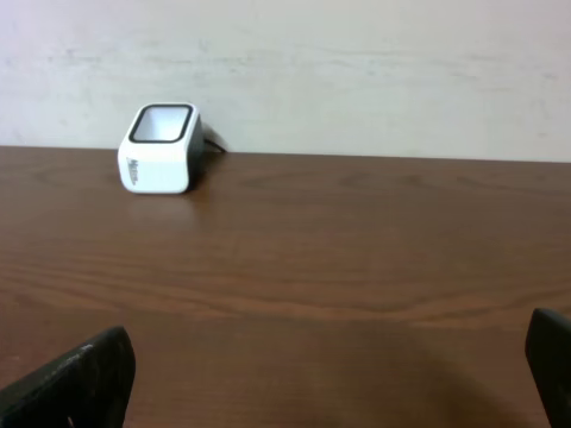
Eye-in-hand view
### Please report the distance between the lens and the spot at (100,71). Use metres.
0.596 metres

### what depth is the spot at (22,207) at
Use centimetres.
50.0 centimetres

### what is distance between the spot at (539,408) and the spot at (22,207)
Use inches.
22.5 inches

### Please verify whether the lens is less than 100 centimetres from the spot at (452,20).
yep

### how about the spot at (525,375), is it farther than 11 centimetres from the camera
yep

